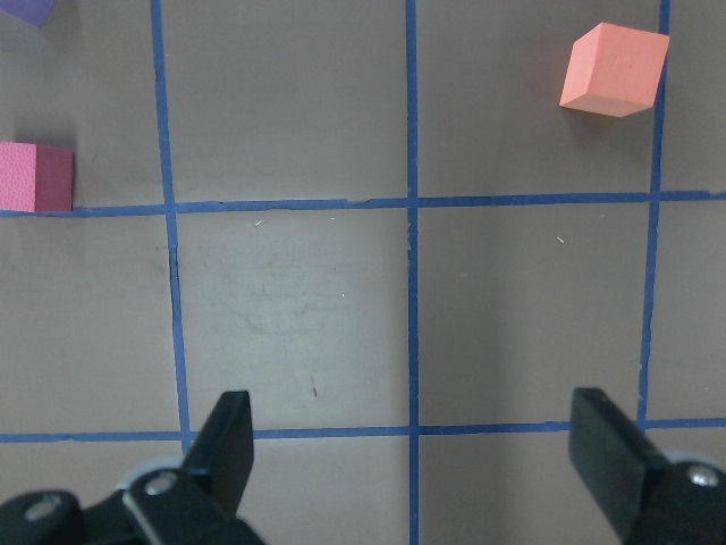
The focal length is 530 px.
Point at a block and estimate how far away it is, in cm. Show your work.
Location: (616, 61)
Edges: (569, 60), (658, 81)
Size in the image = sqrt((658 - 569)^2 + (81 - 60)^2) = 91 px
Real size ≈ 8.1 cm
Depth = focal length * real size / size in the image = 530 * 8.1 / 91 = 47.2 cm
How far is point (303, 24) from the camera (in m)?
0.500
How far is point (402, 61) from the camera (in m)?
0.505
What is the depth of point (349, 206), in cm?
52.5
